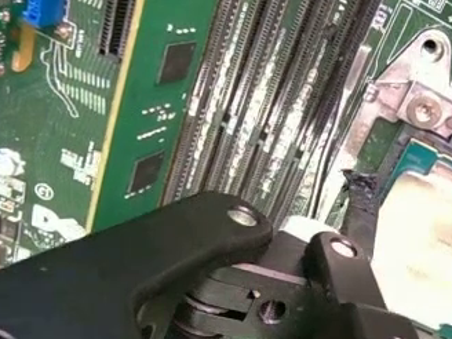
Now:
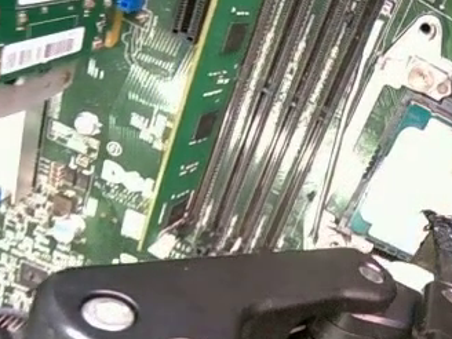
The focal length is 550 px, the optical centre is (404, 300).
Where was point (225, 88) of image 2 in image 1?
[170, 125]
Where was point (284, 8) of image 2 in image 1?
[245, 21]
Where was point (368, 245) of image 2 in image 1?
hidden
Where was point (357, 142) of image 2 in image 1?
[343, 187]
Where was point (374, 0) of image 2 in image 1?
[362, 11]
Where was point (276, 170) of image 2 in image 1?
hidden
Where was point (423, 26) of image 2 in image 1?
[427, 44]
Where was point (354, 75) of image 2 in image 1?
[338, 105]
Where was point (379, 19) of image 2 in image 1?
[370, 35]
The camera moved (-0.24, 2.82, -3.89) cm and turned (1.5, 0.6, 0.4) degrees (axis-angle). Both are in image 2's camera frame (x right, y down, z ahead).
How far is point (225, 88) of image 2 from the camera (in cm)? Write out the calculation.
In image 1: (170, 125)
Lens distortion: small
Without the rotation = (170, 125) rotated by (-1.5, -0.6, -0.4) degrees = (164, 142)
Shift in x = 164 - 225 = -61 px
Pixels from centre = 164 - 404 = -240 px
Depth = (focal length · move right - pixels from centre · move ahead) / shift = (550 · (-0.24) - (-240) · (-3.89)) / (-61) = (-132 - 933.6) / (-61) = -1065.6 / (-61) = 17.5 cm
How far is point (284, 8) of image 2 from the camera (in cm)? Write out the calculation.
In image 1: (245, 21)
Lens distortion: small
Without the rotation = (245, 21) rotated by (-1.5, -0.6, -0.4) degrees = (239, 39)
Shift in x = 239 - 284 = -45 px
Pixels from centre = 239 - 404 = -165 px
Depth = (focal length · move right - pixels from centre · move ahead) / shift = (550 · (-0.24) - (-165) · (-3.89)) / (-45) = (-132 - 641.85) / (-45) = -773.85 / (-45) = 17.2 cm
